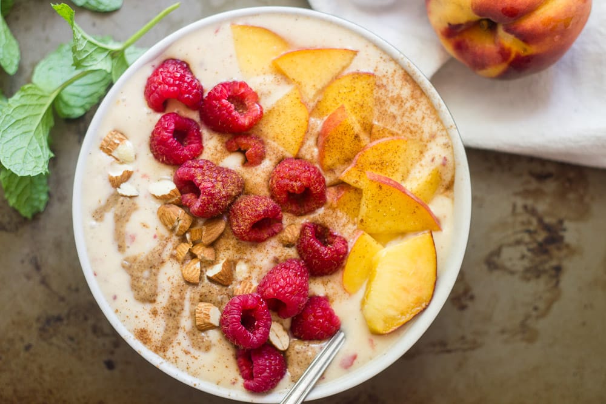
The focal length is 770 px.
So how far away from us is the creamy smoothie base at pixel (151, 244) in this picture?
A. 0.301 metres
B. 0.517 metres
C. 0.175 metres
A. 0.301 metres

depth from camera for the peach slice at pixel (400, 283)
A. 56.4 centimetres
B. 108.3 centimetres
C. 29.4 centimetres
C. 29.4 centimetres

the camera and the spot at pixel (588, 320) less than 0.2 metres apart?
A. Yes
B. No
B. No

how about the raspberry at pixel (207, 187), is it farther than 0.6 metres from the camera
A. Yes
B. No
B. No

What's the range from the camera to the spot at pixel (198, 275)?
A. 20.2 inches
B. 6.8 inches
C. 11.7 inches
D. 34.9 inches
C. 11.7 inches

